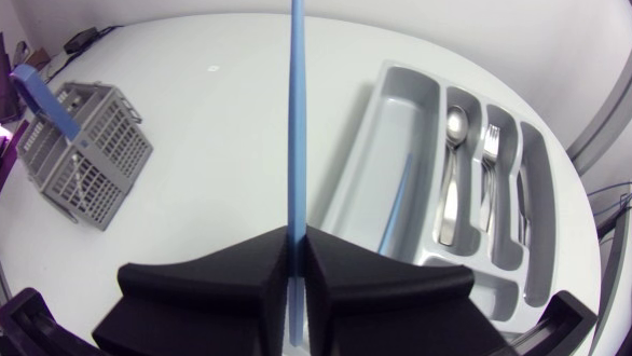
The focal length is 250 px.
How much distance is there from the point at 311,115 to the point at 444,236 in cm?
22.5

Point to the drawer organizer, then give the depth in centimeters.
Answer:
[397,77], 30.6 centimeters

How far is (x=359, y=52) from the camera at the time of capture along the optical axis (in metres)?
0.41

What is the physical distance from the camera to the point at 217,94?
1.138ft

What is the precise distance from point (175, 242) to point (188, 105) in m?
0.22

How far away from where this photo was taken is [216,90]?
13.89 inches

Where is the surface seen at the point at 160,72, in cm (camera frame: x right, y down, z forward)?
(-31.5, -21.3, 39.2)

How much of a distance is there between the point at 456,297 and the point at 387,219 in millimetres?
212

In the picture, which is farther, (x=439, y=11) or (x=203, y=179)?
(x=439, y=11)

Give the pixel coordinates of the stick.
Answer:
(296,113)

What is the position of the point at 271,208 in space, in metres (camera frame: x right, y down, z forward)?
(-0.047, 0.033, 0.254)

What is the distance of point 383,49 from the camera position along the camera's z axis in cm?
42.1

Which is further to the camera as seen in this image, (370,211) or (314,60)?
(314,60)

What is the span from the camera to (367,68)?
382 mm

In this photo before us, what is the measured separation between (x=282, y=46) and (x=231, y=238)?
363mm

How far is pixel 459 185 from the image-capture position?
0.26 metres

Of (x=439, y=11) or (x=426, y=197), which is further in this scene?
(x=439, y=11)

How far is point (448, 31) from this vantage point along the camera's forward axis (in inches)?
17.13

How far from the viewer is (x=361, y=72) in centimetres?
37.4
